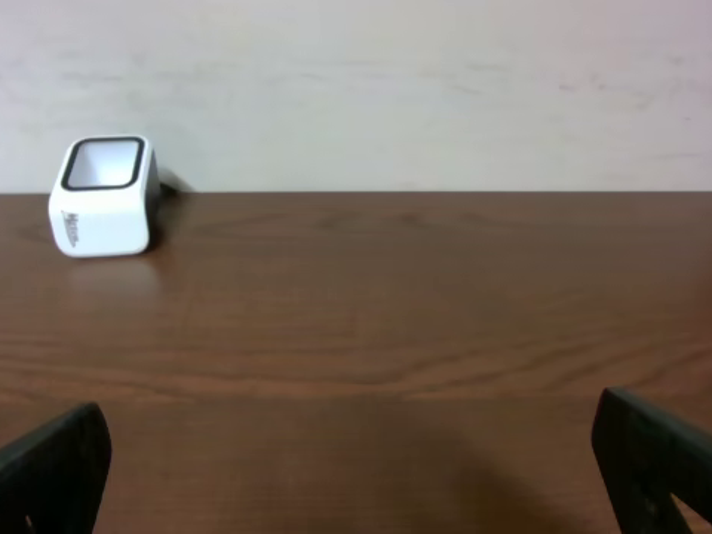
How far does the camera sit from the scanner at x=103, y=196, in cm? Roughly 44 centimetres.
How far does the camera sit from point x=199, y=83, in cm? Roughly 54 centimetres.
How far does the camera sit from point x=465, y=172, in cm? Roughly 61 centimetres.
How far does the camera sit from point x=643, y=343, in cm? Roughly 37 centimetres.
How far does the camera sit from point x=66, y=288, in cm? Roughly 42 centimetres.
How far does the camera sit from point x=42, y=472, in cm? Roughly 7 centimetres.
